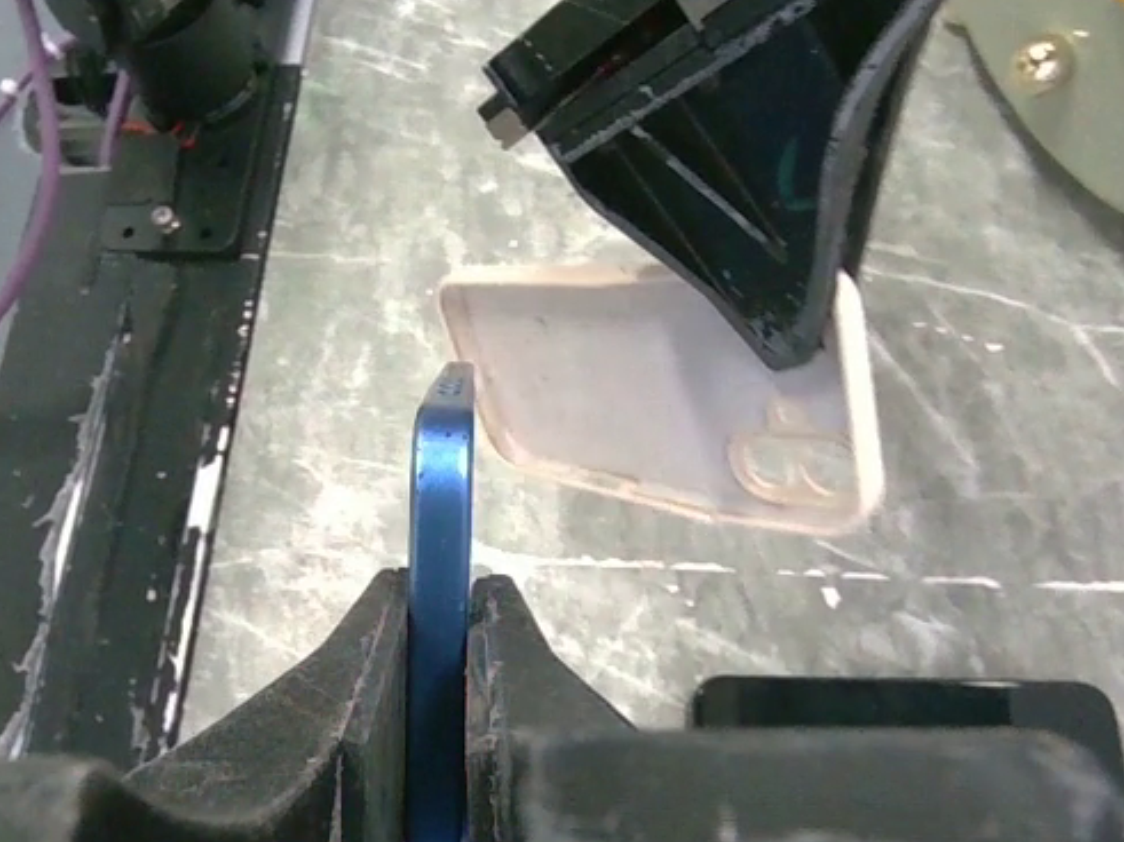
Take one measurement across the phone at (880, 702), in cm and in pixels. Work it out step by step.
Actual size ~ 13.7 cm
Edges: (725, 677), (1120, 743)
Apparent size = sqrt((1120 - 725)**2 + (743 - 677)**2) = 400 px
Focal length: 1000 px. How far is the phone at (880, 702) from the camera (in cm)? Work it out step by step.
Depth = focal length * actual size / apparent size = 1000 * 13.7 / 400 = 34.2 cm
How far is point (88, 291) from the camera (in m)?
0.474
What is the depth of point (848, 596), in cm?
38.2
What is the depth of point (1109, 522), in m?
0.378
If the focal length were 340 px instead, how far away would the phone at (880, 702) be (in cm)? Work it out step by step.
Depth = focal length * actual size / apparent size = 340 * 13.7 / 400 = 11.6 cm
